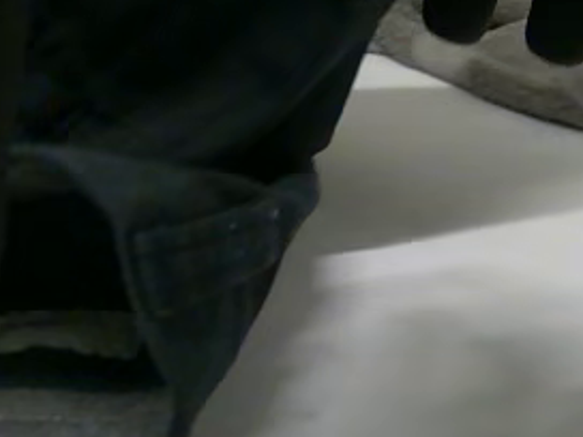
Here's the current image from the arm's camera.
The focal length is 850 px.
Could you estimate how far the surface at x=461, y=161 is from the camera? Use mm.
339 mm
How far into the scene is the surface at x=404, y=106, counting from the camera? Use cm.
40.2 cm
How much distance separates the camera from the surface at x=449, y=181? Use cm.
32.0 cm
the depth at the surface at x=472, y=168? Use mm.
335 mm
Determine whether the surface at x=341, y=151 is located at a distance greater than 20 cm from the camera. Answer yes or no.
yes
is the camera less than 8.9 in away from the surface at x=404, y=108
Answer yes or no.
no
